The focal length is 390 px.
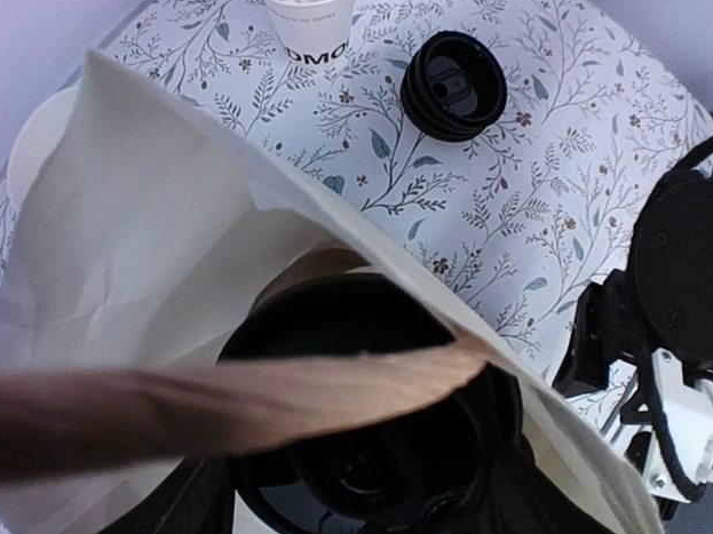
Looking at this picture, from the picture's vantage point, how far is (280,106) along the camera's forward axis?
13.69 inches

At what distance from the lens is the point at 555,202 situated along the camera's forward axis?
345 millimetres

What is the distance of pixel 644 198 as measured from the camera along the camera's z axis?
13.76 inches

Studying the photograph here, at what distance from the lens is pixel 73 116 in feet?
0.63

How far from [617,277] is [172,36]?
48.1 cm

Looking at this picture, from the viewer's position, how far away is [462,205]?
1.119 ft

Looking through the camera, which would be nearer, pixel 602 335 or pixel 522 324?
pixel 602 335

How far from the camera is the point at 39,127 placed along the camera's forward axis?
182mm

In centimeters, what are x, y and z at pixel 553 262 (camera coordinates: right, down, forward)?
(18.6, -0.4, 33.7)

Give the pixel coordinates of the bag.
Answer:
(164, 221)

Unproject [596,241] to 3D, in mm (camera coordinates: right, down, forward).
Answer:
(242, -25, 341)

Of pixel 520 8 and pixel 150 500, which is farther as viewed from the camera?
pixel 520 8

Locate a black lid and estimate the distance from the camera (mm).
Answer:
(358,444), 94 mm

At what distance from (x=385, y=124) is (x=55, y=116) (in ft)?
0.91

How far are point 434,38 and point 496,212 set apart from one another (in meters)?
0.16

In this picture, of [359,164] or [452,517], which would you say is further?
[359,164]

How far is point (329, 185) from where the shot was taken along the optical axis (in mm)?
339

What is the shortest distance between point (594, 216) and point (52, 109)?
1.536 ft

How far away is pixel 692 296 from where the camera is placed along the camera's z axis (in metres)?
0.09
